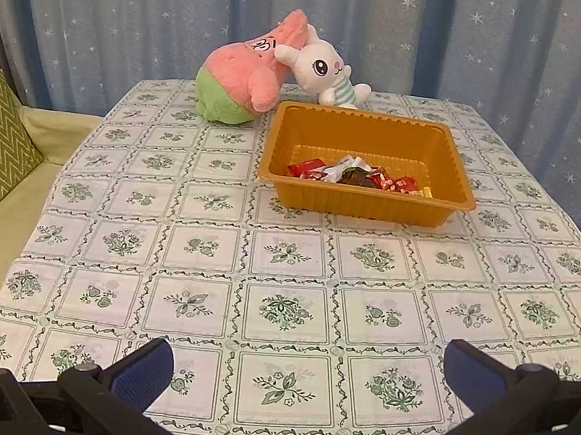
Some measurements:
(1) Does a rightward nudge carry the orange tray at (414, 147) toward the centre or away from the centre of the image?
Solution: away from the centre
(2) With pixel columns counted from the left edge, is the centre column minus the orange tray at (414, 147)'s column negative or positive?
Solution: negative
